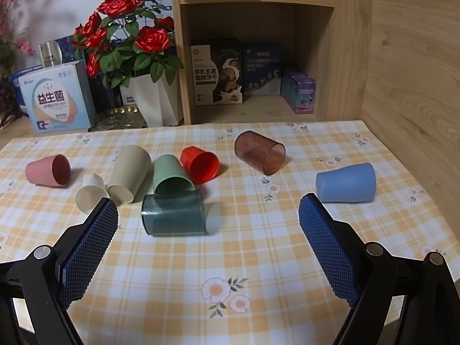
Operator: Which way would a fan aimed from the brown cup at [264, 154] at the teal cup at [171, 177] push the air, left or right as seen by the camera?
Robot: left
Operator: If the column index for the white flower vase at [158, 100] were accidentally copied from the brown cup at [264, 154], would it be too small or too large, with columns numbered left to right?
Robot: too large
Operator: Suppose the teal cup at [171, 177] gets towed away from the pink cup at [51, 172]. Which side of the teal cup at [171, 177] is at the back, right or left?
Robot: left
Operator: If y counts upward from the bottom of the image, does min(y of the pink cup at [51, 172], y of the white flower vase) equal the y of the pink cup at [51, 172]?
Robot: yes
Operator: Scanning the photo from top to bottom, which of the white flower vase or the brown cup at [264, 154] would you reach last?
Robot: the brown cup
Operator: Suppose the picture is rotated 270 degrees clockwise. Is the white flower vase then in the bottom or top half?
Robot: bottom
